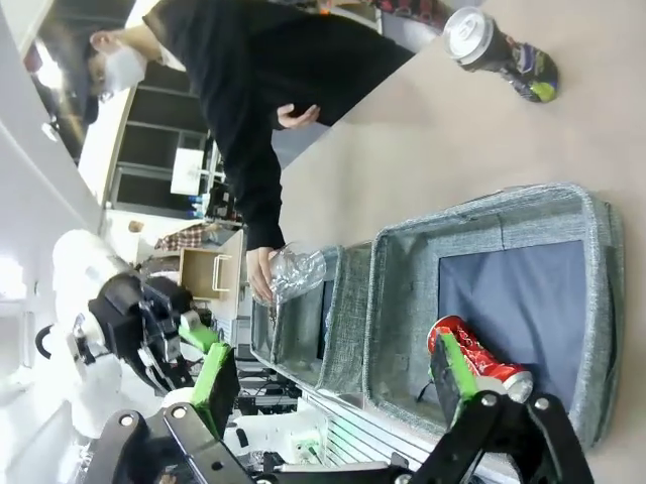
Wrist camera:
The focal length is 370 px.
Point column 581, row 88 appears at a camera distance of 10.9 inches.
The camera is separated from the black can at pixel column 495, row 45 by 10.0 inches.
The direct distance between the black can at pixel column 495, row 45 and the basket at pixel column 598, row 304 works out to 8.7 inches.
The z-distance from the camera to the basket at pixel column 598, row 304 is 7.6 inches.
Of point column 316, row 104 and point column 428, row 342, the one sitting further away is point column 316, row 104.
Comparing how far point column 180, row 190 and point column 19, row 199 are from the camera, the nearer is point column 19, row 199.
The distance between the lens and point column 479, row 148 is 16.2 inches.
